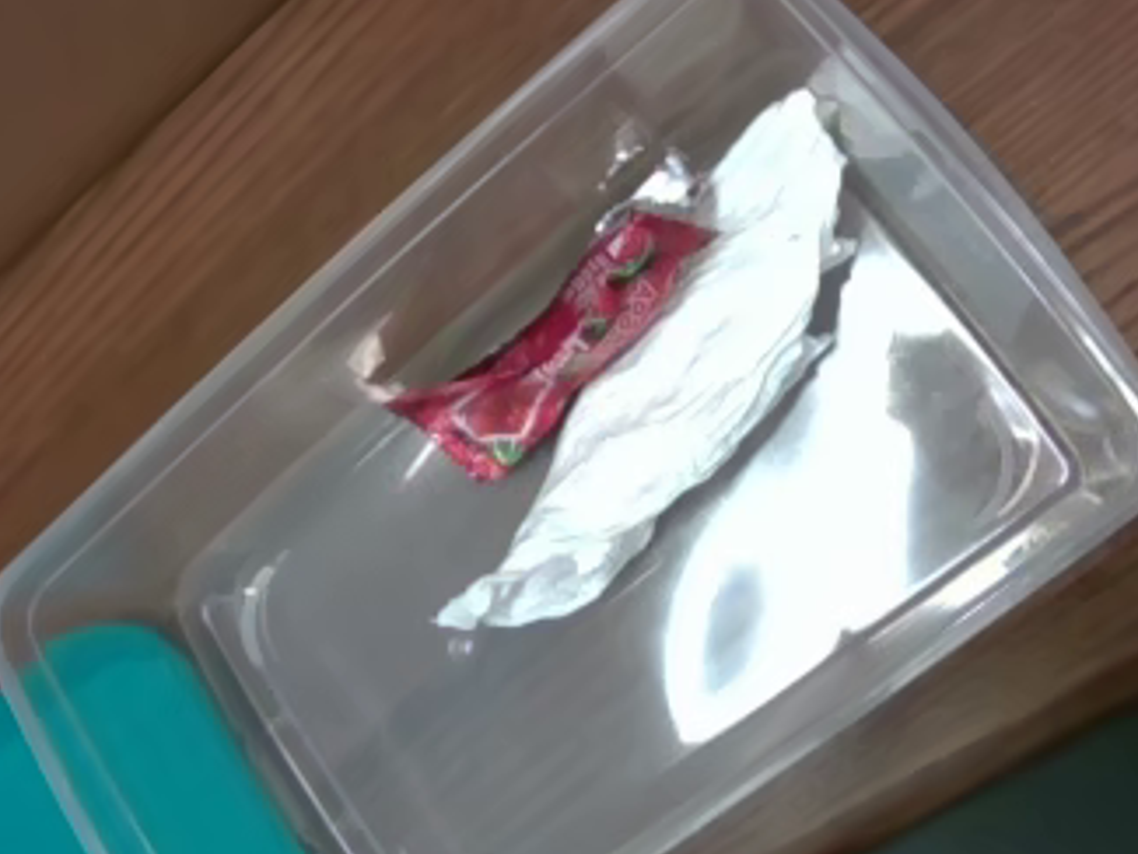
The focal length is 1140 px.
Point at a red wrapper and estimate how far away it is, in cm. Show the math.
Position in the image: (491, 411)
Opposite edges: (437, 445), (705, 231)
Span in the image = √((705 - 437)² + (445 - 231)²) = 343 px
Actual span ≈ 11.6 cm
Depth = focal length × actual span / span in the image = 1140 × 11.6 / 343 = 38.6 cm
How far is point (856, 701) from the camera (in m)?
0.38
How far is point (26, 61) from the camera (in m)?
0.41
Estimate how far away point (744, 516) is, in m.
0.39
